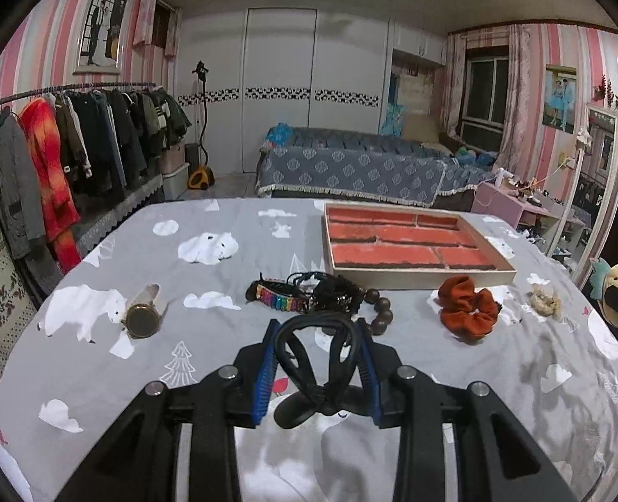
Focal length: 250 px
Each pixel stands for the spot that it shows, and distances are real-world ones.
- Between the spot at pixel (101, 281) and the spot at pixel (352, 227), how far is it? Reply in plain English.
- The distance is about 19.0 inches.
- Between the spot at pixel (372, 404) and the spot at pixel (340, 164), how far is it? Reply in plain English.
- The distance is about 63.7 inches.
- Between the spot at pixel (491, 112) and the spot at pixel (274, 275), how far is it? Reply in plain English.
- The distance is about 137.9 inches.
- Pick the nearer of the spot at pixel (352, 227) and the spot at pixel (491, 112). Reply in plain English.
- Pretty sure it's the spot at pixel (352, 227).
- For the spot at pixel (498, 100) and the spot at pixel (340, 164), whose distance to the camera is larger? Reply in plain English.
- The spot at pixel (498, 100) is the farther one.
- Would the spot at pixel (274, 275) be more than 6.8 inches from the camera in this shot?
- yep
